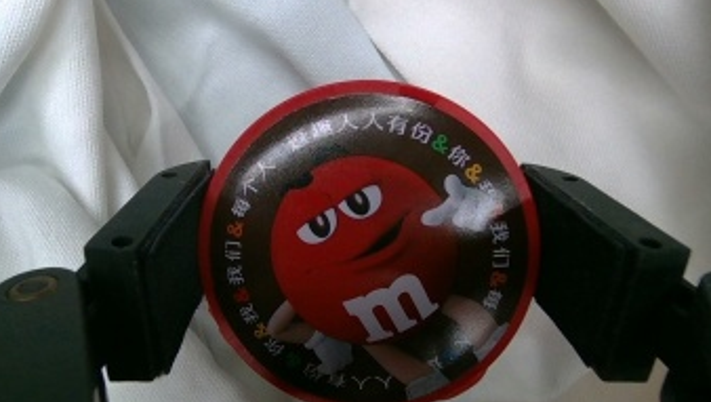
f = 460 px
Prompt: Which is the far one, the spot at (x=320, y=26) or the spot at (x=24, y=323)?
Response: The spot at (x=320, y=26).

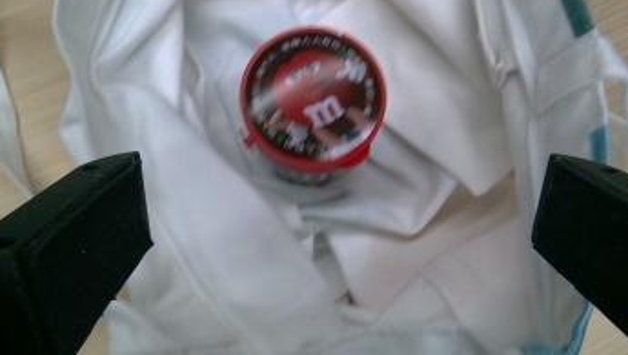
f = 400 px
Prompt: Which is the far one, the spot at (x=122, y=246) or the spot at (x=317, y=193)?
Response: The spot at (x=317, y=193).

